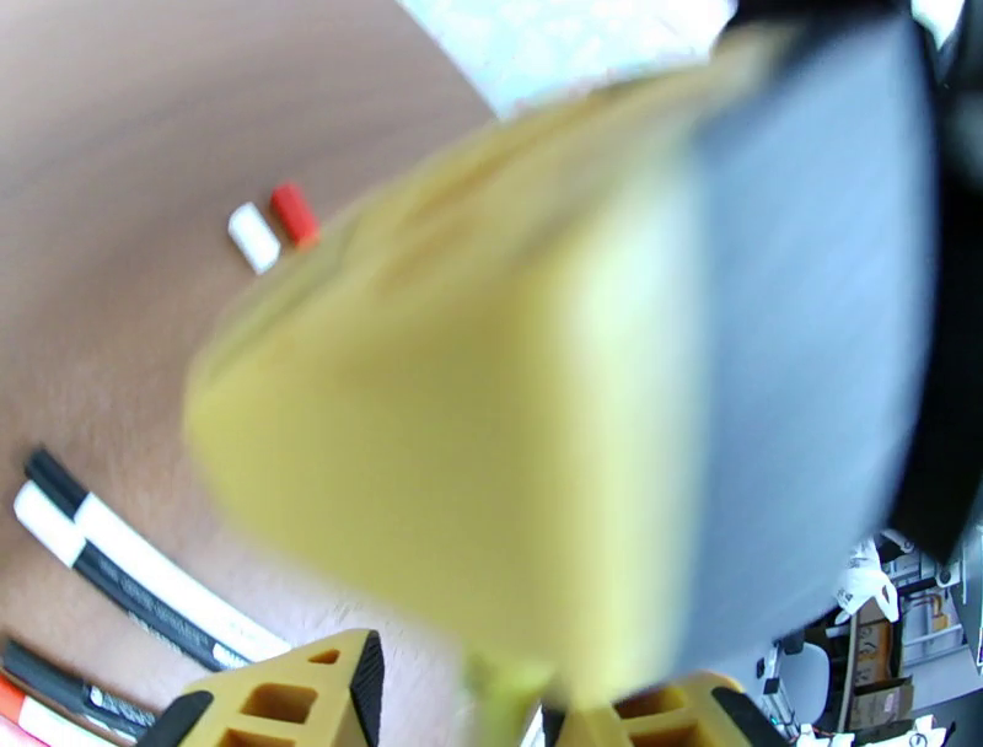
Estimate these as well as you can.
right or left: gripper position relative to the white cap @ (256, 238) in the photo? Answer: Right.
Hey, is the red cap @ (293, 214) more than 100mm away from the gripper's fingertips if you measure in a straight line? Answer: Yes.
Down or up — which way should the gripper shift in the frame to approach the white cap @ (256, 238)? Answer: Up.
